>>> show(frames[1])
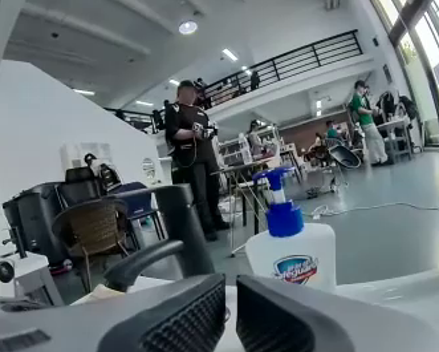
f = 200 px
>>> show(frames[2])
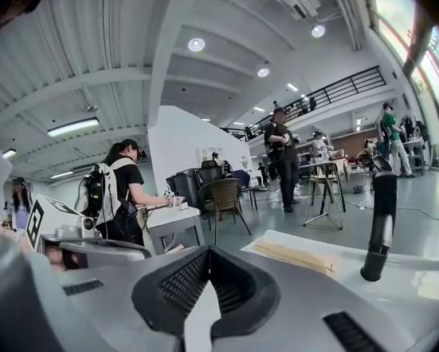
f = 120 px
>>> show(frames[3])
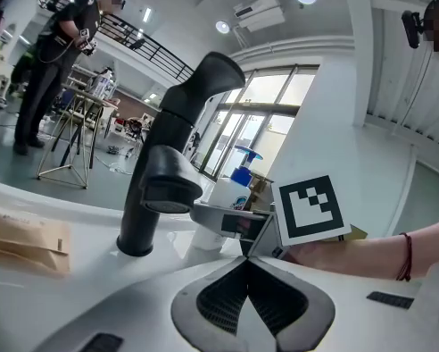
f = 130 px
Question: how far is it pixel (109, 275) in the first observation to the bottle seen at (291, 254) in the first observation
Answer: 0.15 m

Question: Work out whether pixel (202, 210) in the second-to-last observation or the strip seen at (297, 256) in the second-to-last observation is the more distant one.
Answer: pixel (202, 210) in the second-to-last observation

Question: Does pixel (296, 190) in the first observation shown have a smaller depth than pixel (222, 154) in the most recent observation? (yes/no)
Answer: yes

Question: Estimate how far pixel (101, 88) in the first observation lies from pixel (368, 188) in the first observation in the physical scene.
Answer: 8.87 m

